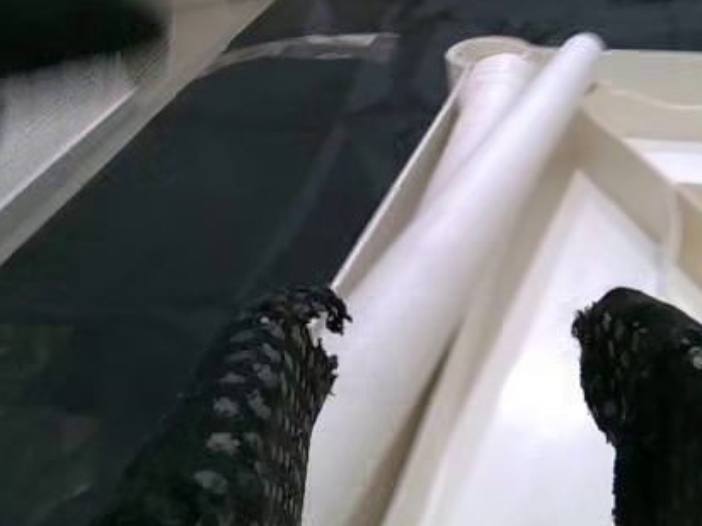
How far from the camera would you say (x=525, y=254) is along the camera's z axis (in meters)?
0.278

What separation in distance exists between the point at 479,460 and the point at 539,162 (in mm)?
124

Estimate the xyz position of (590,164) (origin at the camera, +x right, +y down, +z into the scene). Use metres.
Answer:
(0.115, -0.047, 0.324)

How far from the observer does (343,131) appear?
1.381 feet

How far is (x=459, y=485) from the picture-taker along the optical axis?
0.191 m

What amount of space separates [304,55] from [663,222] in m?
0.345

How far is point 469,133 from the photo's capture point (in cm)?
30.4

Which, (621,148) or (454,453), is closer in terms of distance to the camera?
(454,453)

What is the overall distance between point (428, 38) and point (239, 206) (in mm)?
261

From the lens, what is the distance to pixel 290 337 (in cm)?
8.8

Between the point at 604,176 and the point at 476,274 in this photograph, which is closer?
the point at 476,274

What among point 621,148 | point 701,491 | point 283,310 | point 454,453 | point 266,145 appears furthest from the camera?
point 266,145

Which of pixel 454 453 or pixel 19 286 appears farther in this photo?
pixel 19 286

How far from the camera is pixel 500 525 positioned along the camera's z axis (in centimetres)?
17.9

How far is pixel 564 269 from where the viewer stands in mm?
264

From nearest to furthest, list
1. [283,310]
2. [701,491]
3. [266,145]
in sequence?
[701,491], [283,310], [266,145]

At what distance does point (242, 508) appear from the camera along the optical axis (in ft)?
0.207

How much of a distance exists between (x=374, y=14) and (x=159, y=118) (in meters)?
0.238

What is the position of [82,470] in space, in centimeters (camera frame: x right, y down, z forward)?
(-8.9, 6.9, 23.6)

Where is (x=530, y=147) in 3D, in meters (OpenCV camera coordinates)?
(0.070, -0.045, 0.264)

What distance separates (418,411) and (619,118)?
230 millimetres

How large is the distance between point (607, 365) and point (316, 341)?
3.9 cm

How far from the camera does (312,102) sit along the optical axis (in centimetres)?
46.3
